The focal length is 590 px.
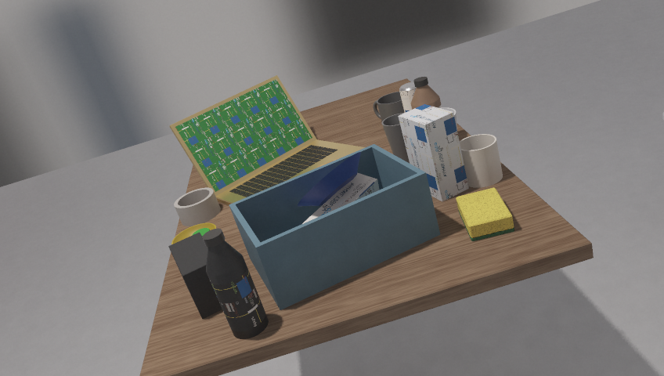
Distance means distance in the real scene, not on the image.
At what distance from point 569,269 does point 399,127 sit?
1.346m

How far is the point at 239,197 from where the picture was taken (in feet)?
4.506

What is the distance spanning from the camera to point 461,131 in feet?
4.557

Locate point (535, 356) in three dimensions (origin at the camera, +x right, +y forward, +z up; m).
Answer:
(0.656, 1.913, -0.545)

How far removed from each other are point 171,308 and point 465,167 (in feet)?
1.958

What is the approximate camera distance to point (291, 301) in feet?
3.103

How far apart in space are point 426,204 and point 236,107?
698 millimetres

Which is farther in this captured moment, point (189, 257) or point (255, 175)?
point (255, 175)

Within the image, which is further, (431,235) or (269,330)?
(431,235)

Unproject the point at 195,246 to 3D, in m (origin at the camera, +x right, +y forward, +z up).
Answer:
(-0.237, 1.028, -0.101)

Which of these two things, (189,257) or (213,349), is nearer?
(213,349)

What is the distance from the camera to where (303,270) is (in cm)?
93.6

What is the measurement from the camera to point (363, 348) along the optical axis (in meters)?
2.174

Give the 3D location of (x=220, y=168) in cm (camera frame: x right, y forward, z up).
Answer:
(-27.2, 144.5, 4.9)

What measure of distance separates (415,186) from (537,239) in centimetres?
20.6

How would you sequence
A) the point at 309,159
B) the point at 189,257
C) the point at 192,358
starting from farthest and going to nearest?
the point at 309,159
the point at 189,257
the point at 192,358

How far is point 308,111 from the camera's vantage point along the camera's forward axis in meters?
1.880

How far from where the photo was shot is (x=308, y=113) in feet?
6.102

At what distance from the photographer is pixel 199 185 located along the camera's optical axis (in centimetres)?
155.7

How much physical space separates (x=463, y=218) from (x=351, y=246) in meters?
0.205

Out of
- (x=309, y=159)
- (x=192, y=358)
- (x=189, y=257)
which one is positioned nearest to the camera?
(x=192, y=358)

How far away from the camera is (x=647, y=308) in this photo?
196.6 centimetres

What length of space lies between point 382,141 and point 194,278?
2.224 feet
